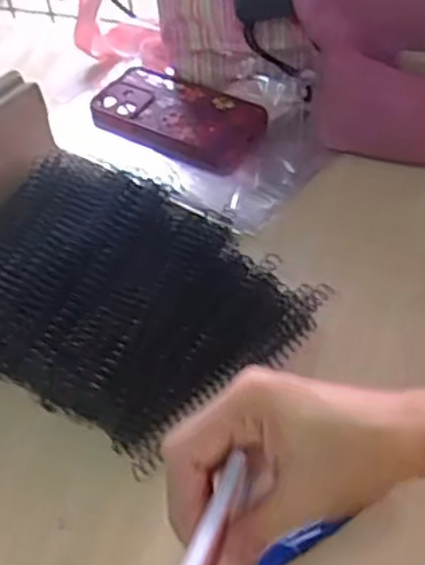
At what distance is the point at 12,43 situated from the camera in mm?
837

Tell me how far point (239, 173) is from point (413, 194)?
0.495ft

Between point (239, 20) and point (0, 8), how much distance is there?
43.2 centimetres

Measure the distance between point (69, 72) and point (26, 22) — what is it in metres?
0.181

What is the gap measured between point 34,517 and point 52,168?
0.271 meters

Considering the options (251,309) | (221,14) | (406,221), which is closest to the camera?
(251,309)

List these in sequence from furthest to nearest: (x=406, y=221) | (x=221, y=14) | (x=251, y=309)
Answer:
(x=221, y=14) > (x=406, y=221) > (x=251, y=309)

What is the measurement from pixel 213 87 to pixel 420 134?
0.234m

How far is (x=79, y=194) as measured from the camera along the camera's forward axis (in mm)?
577

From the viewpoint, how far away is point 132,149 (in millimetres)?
717

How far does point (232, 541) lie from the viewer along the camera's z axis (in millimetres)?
321

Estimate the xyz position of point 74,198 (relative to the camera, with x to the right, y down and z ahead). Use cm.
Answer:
(-10.6, -6.5, 57.4)

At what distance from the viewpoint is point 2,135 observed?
57.9 centimetres

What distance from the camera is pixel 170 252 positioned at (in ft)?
1.787

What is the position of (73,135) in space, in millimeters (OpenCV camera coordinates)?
(-137, -145, 733)

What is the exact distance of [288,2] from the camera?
655 millimetres

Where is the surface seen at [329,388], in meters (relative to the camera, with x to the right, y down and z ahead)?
(0.051, 0.046, 0.335)

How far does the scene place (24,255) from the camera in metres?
0.542

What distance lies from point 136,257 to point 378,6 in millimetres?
282

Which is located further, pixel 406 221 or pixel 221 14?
pixel 221 14

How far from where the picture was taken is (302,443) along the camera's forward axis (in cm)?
31.8

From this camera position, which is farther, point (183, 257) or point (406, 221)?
point (406, 221)
